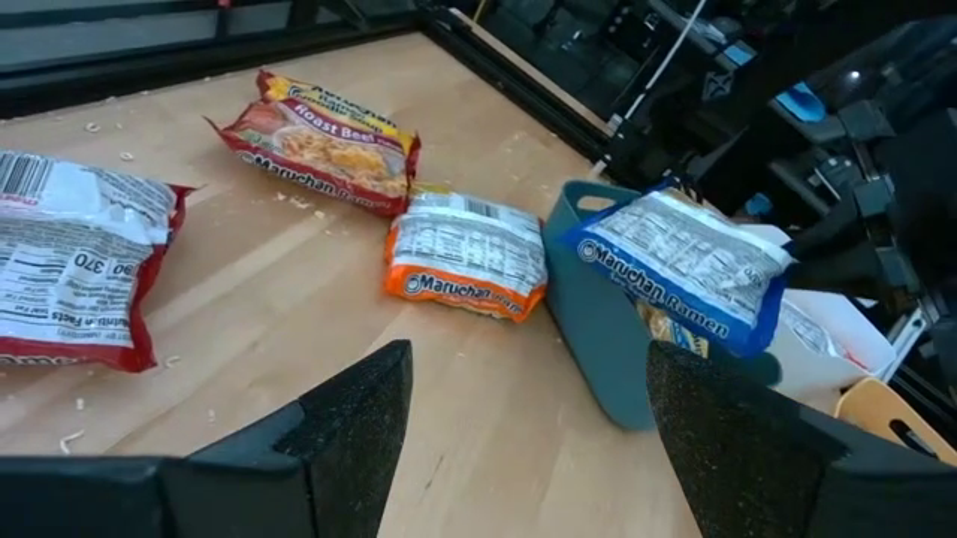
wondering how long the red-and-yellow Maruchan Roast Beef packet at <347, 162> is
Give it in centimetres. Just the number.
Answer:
12.8
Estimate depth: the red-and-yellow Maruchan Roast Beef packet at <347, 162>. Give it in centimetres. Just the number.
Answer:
35.1
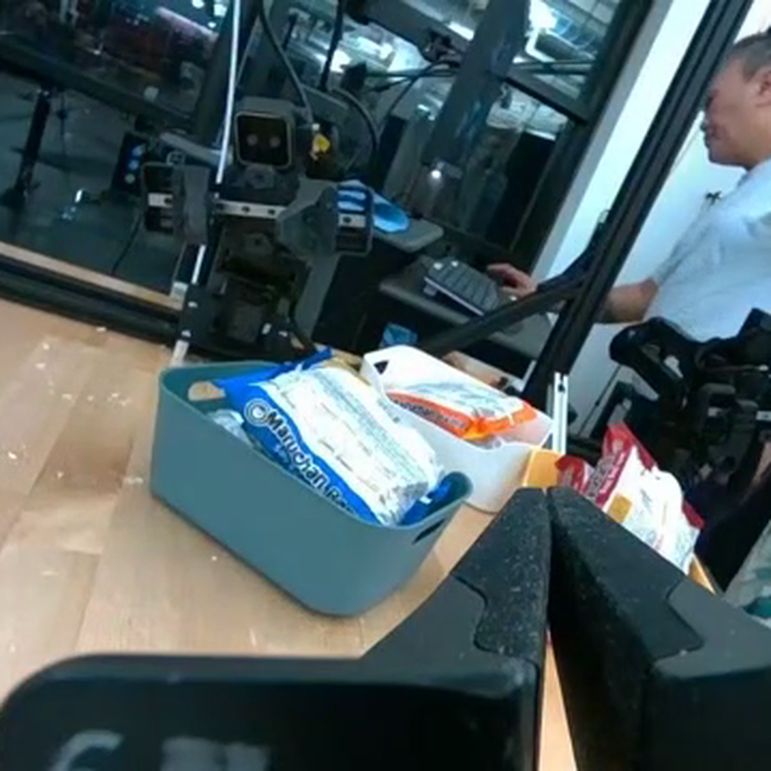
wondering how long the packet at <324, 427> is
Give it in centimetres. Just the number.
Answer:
14.5
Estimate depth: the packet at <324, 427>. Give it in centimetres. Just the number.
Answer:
42.8
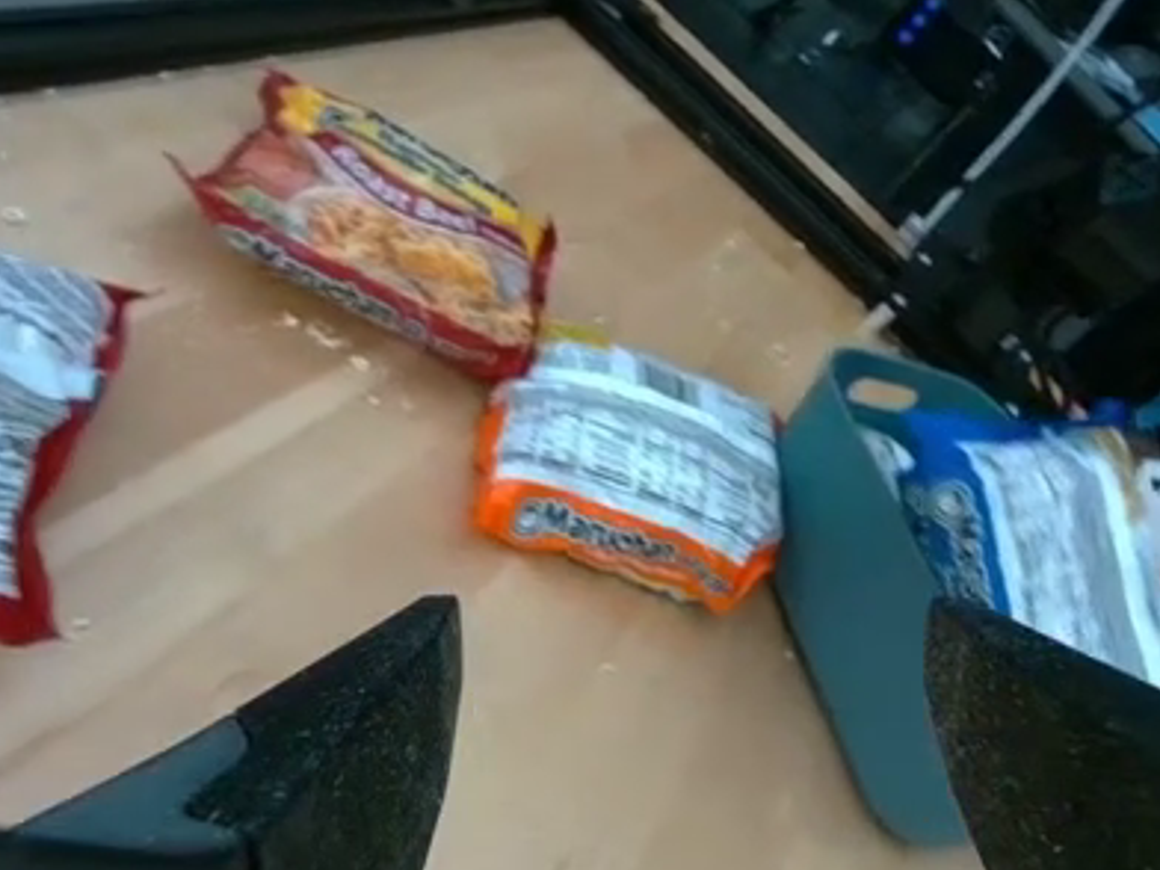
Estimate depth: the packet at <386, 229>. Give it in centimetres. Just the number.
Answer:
35.9
